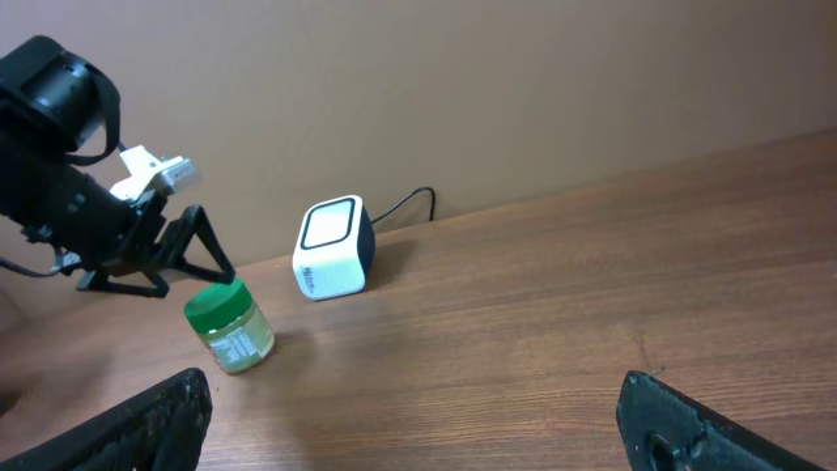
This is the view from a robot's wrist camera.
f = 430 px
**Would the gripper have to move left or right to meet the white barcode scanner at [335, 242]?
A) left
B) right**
A

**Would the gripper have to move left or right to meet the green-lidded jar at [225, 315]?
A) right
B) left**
B

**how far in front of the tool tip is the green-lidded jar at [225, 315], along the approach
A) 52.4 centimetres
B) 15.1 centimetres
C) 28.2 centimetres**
C

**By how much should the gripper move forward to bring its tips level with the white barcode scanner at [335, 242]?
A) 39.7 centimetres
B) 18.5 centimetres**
A

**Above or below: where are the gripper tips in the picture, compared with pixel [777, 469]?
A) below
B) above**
B

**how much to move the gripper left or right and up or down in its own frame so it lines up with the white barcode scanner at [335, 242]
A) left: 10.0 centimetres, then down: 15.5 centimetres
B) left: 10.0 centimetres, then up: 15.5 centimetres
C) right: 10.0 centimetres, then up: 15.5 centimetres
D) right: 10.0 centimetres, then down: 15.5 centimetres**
A

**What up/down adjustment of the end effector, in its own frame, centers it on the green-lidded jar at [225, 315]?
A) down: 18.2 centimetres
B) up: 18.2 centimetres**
A

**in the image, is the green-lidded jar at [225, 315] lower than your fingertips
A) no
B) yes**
A

